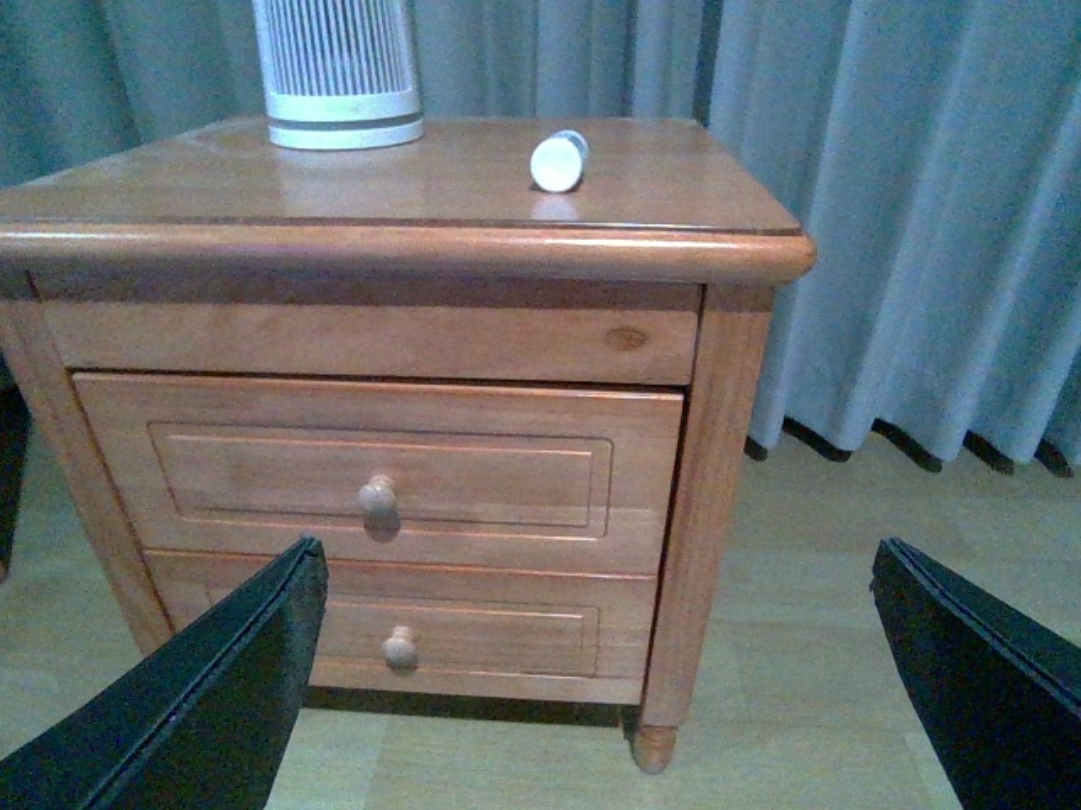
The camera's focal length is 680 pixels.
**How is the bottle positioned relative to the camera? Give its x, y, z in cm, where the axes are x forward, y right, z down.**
(37.7, 1.1, -14.2)

